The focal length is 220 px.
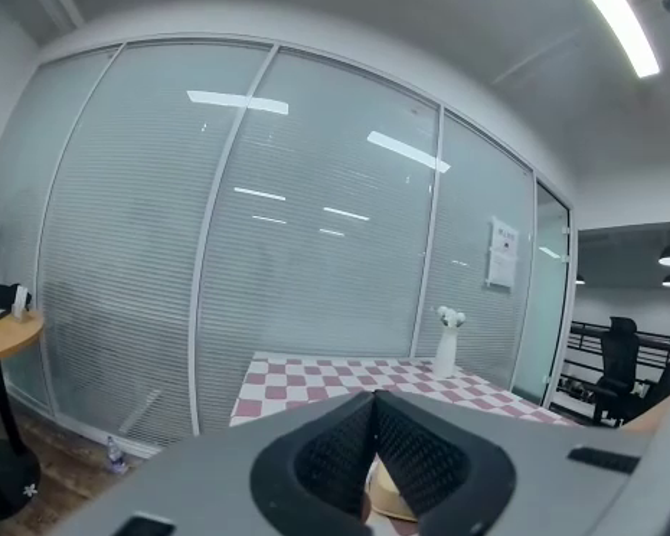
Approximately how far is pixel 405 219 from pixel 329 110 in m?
0.71

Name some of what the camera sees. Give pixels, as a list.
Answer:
- container [389,487]

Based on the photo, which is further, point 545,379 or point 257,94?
point 545,379

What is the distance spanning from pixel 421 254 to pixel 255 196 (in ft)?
2.83

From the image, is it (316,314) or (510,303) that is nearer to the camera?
(316,314)

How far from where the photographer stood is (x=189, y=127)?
2.887 ft

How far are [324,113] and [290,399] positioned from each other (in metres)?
1.26

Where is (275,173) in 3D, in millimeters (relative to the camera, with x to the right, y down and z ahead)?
(-276, -431, 964)

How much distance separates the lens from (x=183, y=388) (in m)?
0.85

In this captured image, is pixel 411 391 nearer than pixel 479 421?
No

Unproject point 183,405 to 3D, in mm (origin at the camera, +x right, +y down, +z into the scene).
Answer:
(-743, 635, 847)

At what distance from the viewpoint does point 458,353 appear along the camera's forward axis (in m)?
1.15

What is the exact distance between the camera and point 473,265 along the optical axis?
118.3 centimetres

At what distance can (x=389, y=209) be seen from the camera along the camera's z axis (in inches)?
42.07

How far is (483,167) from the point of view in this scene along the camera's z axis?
122.5 cm

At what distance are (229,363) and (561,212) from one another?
304.6 centimetres

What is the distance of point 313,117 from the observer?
3.281 feet

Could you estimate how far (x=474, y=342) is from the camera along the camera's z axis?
1184 mm
